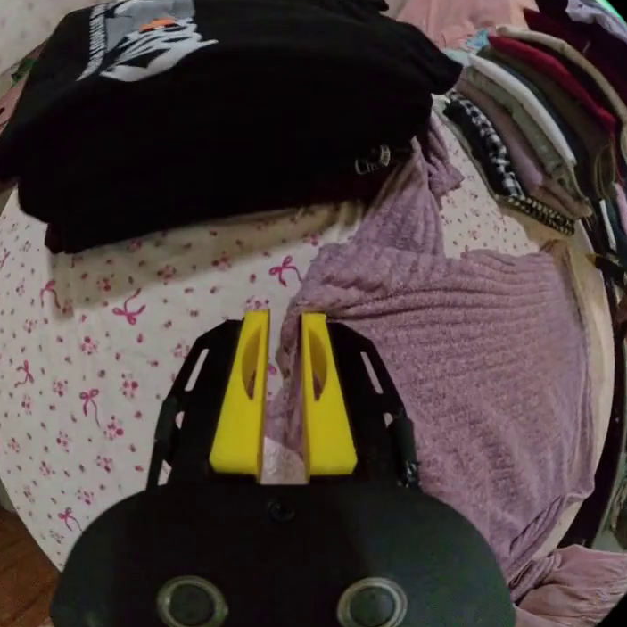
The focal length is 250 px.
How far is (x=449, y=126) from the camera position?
35.8 centimetres

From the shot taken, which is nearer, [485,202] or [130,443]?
[130,443]

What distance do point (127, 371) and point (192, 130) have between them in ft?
0.591

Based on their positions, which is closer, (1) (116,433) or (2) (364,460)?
(2) (364,460)

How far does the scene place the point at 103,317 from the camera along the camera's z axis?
0.164 m

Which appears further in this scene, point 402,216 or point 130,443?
point 402,216

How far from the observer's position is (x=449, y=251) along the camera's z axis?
0.266m

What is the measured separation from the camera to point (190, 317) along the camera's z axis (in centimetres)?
18.3

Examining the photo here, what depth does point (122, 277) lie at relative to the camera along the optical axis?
0.577ft

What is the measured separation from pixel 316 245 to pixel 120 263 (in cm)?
17.8

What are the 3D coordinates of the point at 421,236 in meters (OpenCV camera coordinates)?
(0.105, -0.073, 0.226)

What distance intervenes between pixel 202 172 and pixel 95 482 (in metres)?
0.265

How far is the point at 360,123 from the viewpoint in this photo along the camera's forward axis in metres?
0.162

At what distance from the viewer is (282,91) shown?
116 mm

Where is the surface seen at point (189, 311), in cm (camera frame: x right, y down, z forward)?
(-9.8, -0.2, 18.4)

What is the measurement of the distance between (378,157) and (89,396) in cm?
32.4

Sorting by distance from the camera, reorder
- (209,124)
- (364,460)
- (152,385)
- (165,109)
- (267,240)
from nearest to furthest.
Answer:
(364,460)
(165,109)
(209,124)
(152,385)
(267,240)

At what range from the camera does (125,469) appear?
139mm

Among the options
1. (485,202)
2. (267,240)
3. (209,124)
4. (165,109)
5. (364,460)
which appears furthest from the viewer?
(485,202)

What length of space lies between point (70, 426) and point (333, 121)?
32.2 centimetres

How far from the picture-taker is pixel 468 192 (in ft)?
1.023

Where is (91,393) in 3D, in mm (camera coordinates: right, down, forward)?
(-178, 66, 146)

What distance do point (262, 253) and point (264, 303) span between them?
0.045 m
